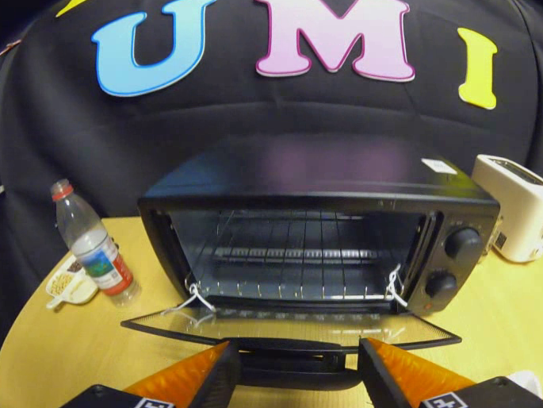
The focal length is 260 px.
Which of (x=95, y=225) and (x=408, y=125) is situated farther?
(x=408, y=125)

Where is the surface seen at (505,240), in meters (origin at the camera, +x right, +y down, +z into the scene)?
(0.450, 0.065, 0.332)

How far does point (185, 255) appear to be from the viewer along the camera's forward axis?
28.9cm

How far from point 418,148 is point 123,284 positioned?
0.53 metres

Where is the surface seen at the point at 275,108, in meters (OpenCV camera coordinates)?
(0.004, -0.266, 0.578)

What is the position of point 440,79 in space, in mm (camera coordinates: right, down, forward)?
(426, -405, 487)

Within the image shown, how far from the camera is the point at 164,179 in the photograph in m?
0.27

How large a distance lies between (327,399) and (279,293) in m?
0.17

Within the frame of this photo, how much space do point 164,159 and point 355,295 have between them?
596 millimetres

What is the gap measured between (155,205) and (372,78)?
1.887 feet

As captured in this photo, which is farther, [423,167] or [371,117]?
[371,117]

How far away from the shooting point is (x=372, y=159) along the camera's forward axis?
0.28m

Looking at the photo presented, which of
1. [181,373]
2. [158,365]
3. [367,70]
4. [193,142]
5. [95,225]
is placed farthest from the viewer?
[193,142]

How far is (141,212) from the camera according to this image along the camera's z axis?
0.782 feet

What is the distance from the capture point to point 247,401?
19.6 centimetres

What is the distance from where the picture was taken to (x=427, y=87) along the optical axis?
0.51 m

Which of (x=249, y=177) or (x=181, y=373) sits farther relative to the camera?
(x=249, y=177)

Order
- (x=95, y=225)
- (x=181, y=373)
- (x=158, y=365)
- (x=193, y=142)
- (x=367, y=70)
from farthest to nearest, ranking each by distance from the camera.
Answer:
(x=193, y=142) → (x=367, y=70) → (x=95, y=225) → (x=158, y=365) → (x=181, y=373)

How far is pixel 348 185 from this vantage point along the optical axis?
0.723 ft

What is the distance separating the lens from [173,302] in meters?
0.36

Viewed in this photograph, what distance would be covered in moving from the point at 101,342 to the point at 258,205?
36.5 cm

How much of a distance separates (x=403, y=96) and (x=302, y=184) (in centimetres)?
52.4

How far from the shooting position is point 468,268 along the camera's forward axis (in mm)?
214
